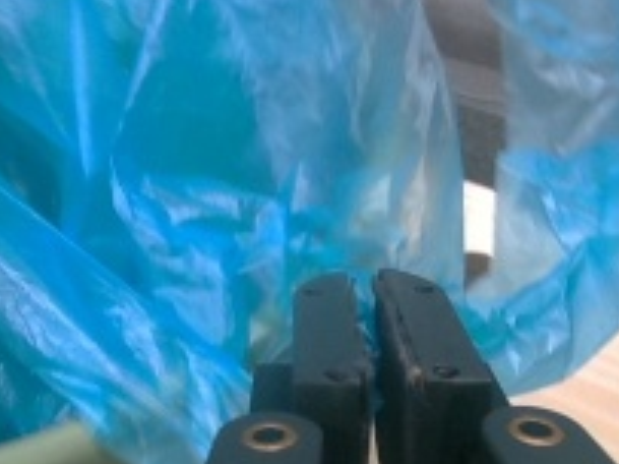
Q: Range to point [83, 346] in cm? Digits only.
A: 13.9
Q: Compare point [468, 77] with point [394, 328]: which one is closer to the camera?
A: point [394, 328]
Q: How long would a straight line from point [336, 462] to point [394, 328] be in cm? Digits only.
A: 2.1
Q: How far does point [336, 462] lie from the point of view of this shot in cm? Digits only.
A: 7.6
Q: Would you say point [504, 319] or point [132, 319] is farther from the camera?
A: point [132, 319]
Q: How far back from the lens is point [294, 431] in cm? Digits only.
A: 6.8
Q: Checking: how far is point [294, 431] from point [504, 319] in cm? Digits only.
A: 7.0
